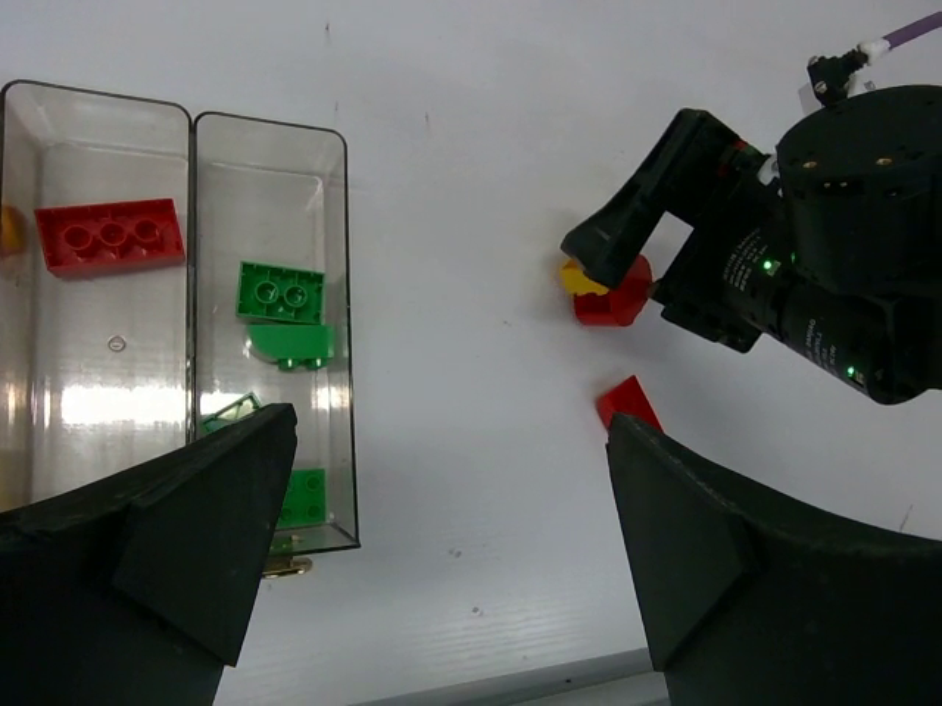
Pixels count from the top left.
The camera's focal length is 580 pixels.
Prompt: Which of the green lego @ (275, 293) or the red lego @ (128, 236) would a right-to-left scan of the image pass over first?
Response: the green lego

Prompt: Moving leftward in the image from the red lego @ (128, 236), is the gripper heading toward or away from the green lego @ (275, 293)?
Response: away from

